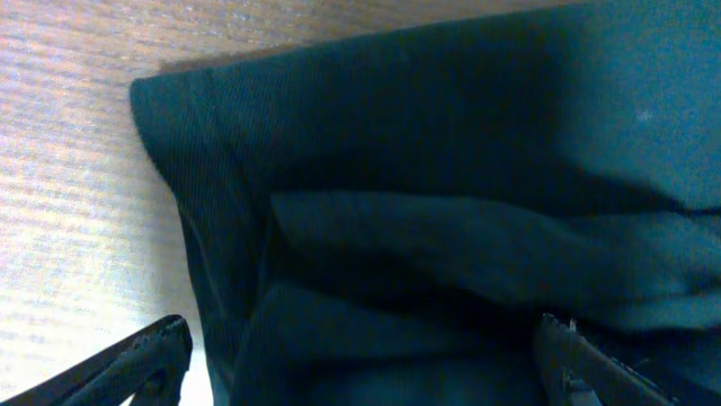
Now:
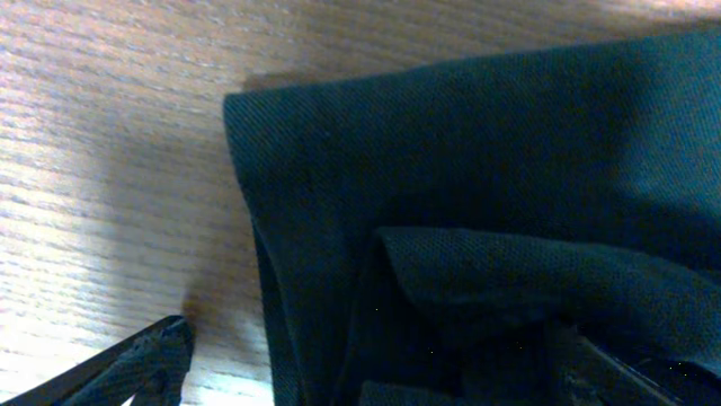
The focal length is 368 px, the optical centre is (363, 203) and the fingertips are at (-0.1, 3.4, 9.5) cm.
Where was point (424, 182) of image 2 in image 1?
[306, 150]
